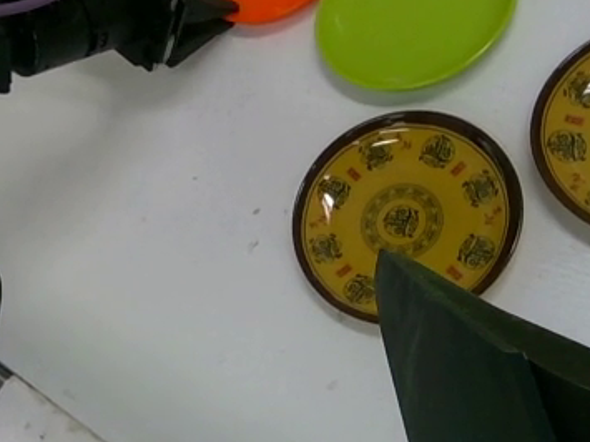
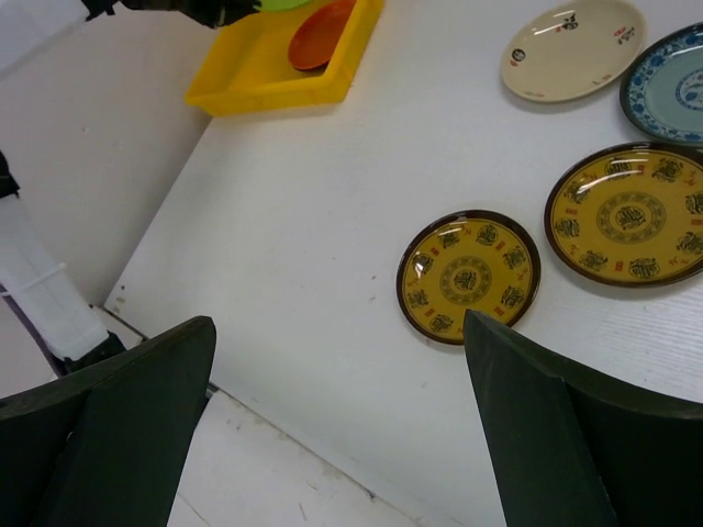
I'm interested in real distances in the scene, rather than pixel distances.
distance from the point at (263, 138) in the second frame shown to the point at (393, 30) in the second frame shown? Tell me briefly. ~28.0 cm
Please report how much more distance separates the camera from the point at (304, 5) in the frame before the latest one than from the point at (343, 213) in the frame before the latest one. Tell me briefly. I'd say 8.0 cm.
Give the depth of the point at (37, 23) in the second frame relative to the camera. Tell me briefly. Approximately 42.5 cm.
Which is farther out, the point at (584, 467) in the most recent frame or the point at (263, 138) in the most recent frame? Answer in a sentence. The point at (263, 138) in the most recent frame is farther.
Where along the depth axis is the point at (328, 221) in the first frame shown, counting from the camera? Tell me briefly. Its depth is about 47.5 cm.
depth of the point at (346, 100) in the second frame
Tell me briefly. 68.2 cm or so.
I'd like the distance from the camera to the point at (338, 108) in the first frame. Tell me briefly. Somewhere near 51.1 cm.
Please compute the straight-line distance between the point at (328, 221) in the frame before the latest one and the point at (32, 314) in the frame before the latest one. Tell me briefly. Around 28.1 cm, point to point.
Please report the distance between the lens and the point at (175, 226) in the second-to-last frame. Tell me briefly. The depth is 53.3 cm.
